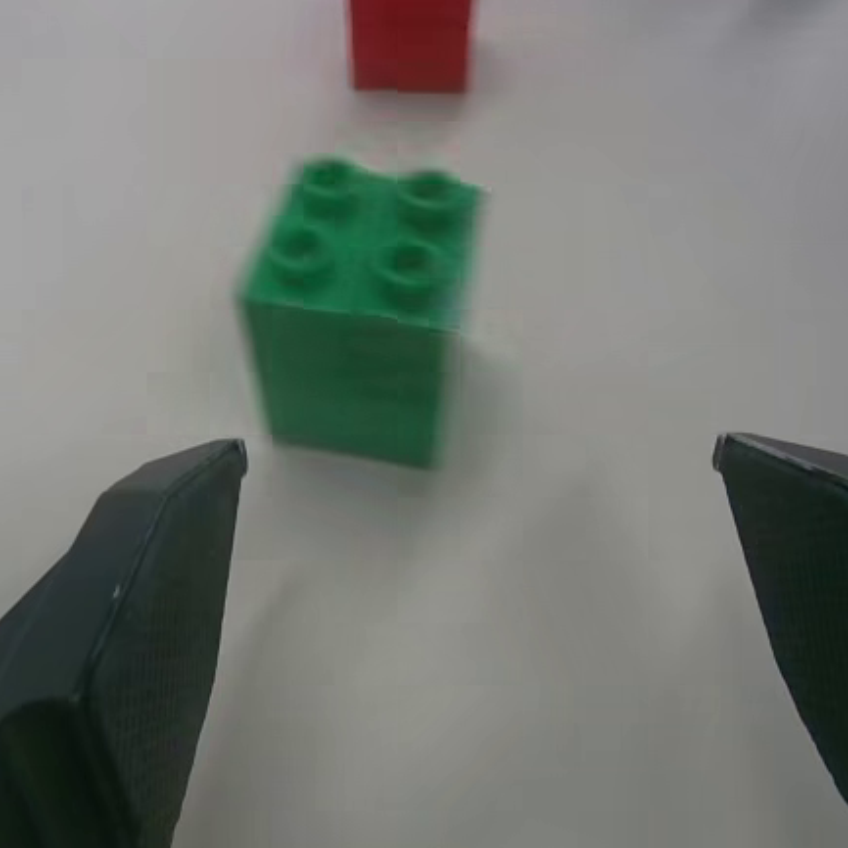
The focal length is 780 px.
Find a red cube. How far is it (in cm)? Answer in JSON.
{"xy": [412, 8], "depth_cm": 18.2}
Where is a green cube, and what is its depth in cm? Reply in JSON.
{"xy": [363, 304], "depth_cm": 10.5}
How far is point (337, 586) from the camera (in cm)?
11.4
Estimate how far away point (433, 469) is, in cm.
12.6
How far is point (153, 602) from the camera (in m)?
0.07
